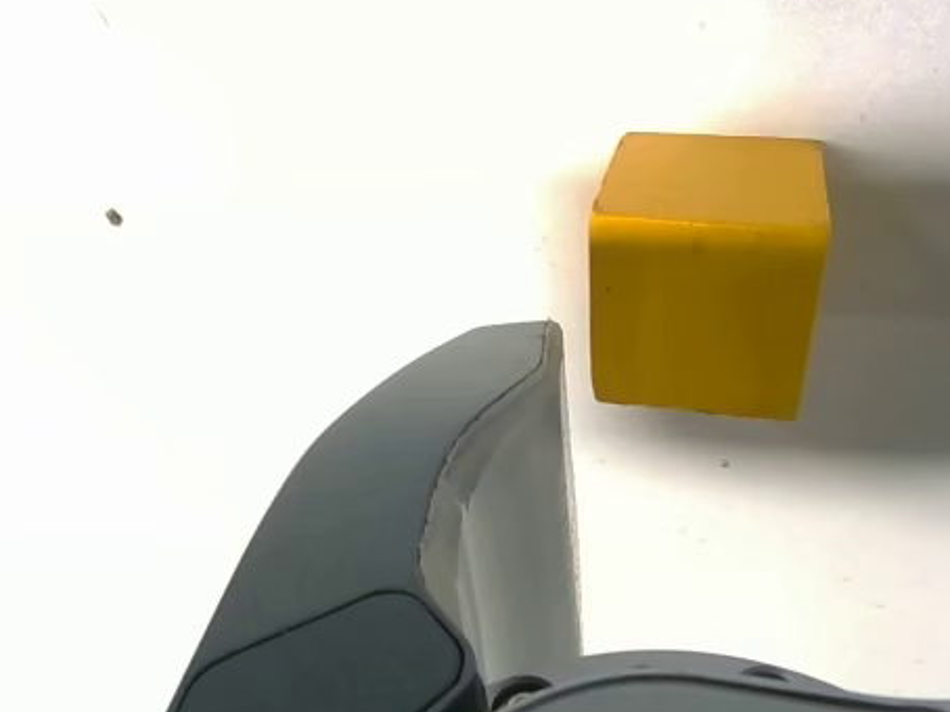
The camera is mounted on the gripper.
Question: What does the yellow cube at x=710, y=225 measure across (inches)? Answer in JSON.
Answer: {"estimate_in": 1.6}

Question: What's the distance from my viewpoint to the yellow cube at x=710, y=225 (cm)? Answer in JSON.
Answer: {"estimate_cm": 13.8}

